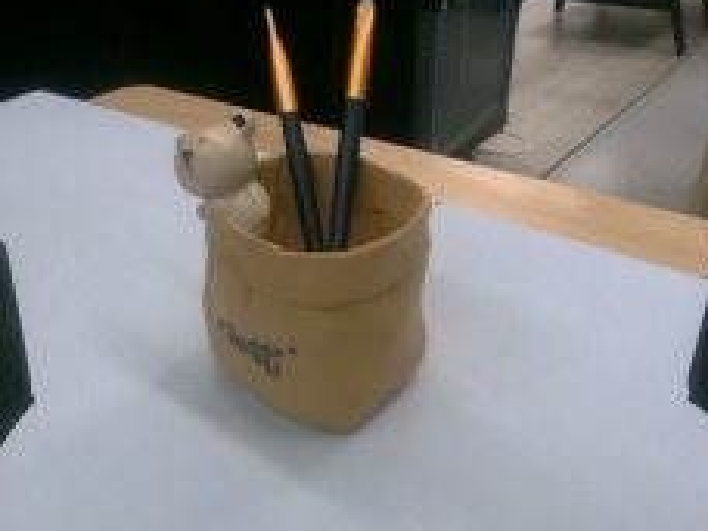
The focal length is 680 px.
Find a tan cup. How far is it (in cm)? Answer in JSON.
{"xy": [312, 312], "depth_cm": 21.2}
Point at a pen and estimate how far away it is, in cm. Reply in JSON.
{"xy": [284, 91], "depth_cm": 25.4}
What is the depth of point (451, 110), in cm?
177.8
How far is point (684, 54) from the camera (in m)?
2.906
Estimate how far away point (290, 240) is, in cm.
26.5
